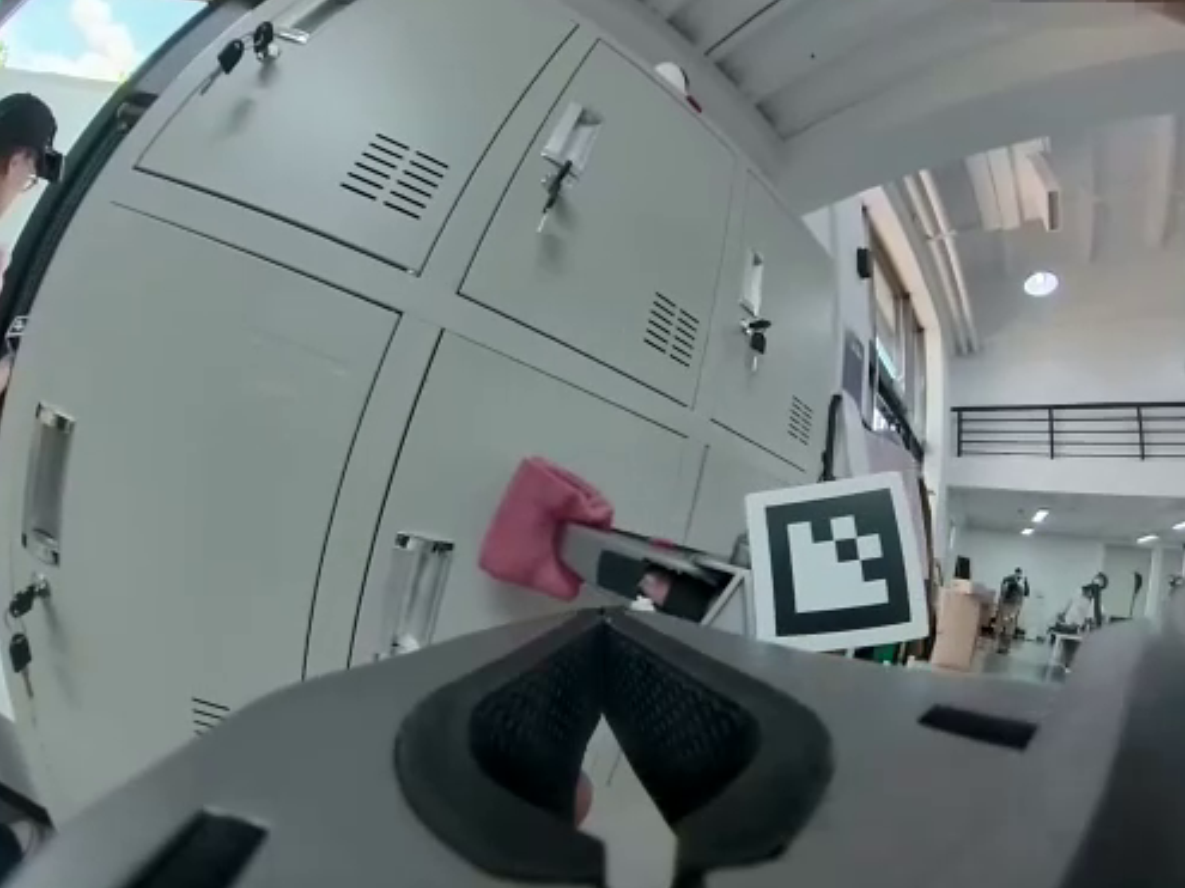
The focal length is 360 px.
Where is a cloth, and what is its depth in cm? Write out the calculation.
Location: (520, 551)
Opposite edges: (521, 584), (574, 474)
Size in pixels = √((574 − 521)² + (584 − 474)²) = 122 px
Physical size ≈ 7.6 cm
Depth = focal length × physical size / size in pixels = 360 × 7.6 / 122 = 22.4 cm
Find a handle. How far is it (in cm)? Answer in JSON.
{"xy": [420, 573], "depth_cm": 23.8}
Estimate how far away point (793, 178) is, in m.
1.16
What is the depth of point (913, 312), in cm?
389.0
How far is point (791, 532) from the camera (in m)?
0.13
